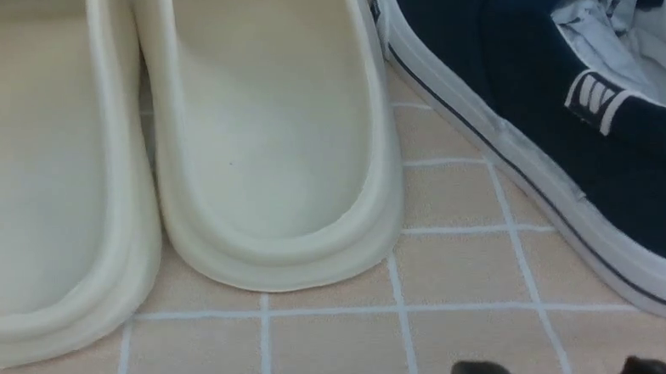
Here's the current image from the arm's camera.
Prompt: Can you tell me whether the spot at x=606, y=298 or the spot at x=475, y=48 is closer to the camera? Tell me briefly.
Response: The spot at x=606, y=298, by the look of it.

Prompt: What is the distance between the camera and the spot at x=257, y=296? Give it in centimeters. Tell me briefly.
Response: That's 27.4 cm.

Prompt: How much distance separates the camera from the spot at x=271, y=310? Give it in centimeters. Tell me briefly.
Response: 27.0 cm.

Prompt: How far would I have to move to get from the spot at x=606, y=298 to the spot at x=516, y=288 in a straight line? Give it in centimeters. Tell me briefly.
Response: Somewhere around 3.1 cm.

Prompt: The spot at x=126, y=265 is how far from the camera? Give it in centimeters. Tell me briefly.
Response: It's 25.1 cm away.

